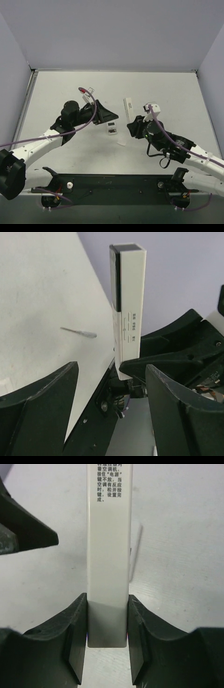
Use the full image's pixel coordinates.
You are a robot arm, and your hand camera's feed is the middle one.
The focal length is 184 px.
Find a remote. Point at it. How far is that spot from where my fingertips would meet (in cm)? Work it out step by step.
Where the fingertips would meet: pixel (110, 367), depth ≈ 14.9 cm
Remote: pixel (130, 302), depth ≈ 16.3 cm
Forward = object depth - fingertip depth = 16.3 - 14.9 = 1.4 cm
Right of the fingertips ≈ 1.7 cm
Down from the fingertips ≈ -5.6 cm
Distance = sqrt(forward^2 + right^2 + down^2) = sqrt(1.4^2 + 1.7^2 + (-5.6)^2) = 6.0 cm
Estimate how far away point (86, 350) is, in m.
0.525
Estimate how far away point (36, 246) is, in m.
0.446
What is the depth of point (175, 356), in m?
0.208
